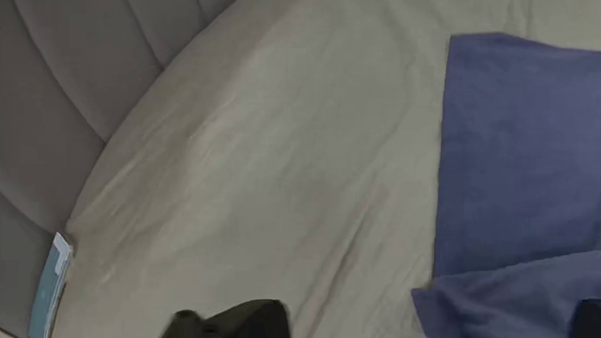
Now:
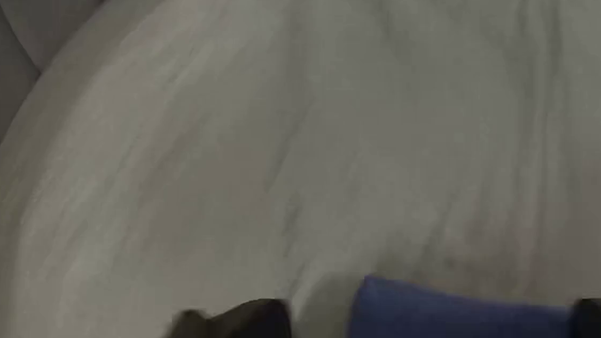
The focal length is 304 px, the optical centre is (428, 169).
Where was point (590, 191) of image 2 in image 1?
[546, 65]
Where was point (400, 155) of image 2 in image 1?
[459, 57]
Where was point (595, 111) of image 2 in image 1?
[549, 40]
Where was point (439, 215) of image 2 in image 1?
[479, 72]
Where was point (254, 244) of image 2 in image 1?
[404, 85]
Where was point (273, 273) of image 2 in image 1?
[415, 92]
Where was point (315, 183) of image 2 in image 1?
[426, 67]
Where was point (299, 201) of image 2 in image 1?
[421, 72]
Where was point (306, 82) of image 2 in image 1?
[409, 38]
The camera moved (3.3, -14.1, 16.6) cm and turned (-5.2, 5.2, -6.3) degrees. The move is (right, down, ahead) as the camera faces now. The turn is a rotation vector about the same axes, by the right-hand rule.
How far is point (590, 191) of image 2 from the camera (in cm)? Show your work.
Same point in image 1: (546, 65)
Lens distortion: too large to triangulate
Depth ≈ 14.3 cm
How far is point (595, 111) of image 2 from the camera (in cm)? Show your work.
Same point in image 1: (549, 40)
Lens distortion: too large to triangulate
Depth ≈ 17.4 cm
